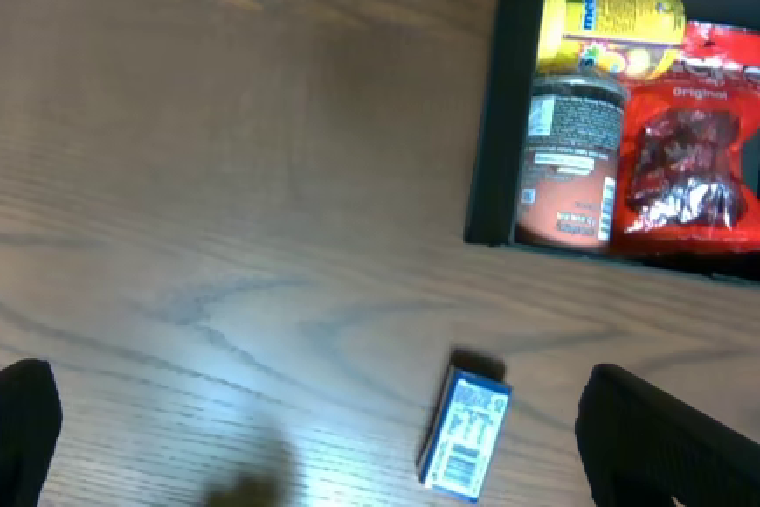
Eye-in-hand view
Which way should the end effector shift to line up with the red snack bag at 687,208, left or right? right
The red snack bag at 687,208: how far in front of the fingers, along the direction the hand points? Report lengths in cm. about 23.4cm
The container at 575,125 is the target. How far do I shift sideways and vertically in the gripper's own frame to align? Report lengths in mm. right 151mm, down 36mm
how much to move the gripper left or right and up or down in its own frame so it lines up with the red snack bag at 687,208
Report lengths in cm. right 22.9cm, down 8.8cm
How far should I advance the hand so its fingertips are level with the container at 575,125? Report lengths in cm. about 23.7cm
